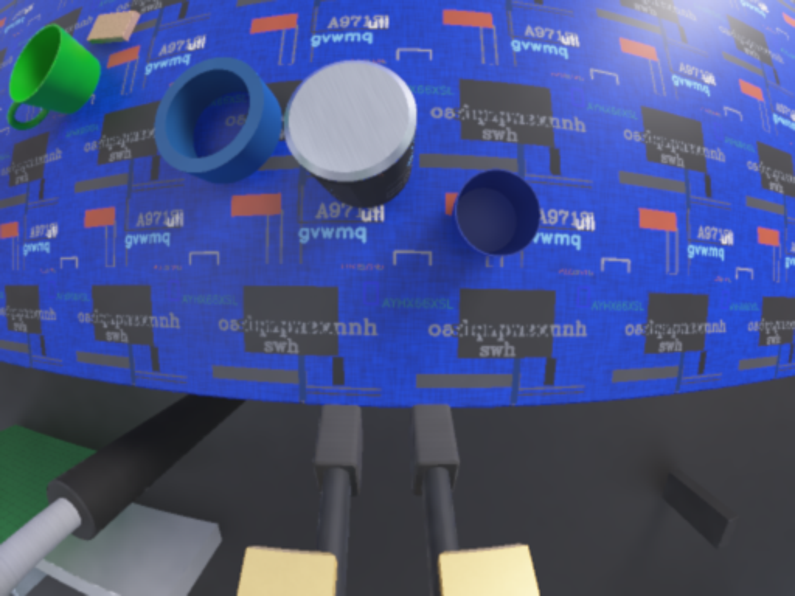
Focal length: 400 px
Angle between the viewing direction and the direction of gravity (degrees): 5 deg
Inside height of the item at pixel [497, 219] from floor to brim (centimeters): 5 centimeters
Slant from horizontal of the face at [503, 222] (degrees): 0 deg
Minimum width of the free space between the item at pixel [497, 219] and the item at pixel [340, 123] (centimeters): 4 centimeters
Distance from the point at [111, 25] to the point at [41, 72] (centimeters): 10 centimeters
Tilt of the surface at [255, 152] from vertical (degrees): 0 deg
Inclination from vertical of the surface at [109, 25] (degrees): 90 deg
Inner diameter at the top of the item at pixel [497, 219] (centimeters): 6 centimeters
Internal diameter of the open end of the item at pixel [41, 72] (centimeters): 8 centimeters
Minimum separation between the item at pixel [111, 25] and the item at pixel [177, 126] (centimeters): 15 centimeters
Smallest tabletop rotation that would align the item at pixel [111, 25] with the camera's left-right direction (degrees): 15 deg
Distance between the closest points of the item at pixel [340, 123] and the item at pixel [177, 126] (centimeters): 4 centimeters
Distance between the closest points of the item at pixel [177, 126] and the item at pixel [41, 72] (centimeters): 15 centimeters
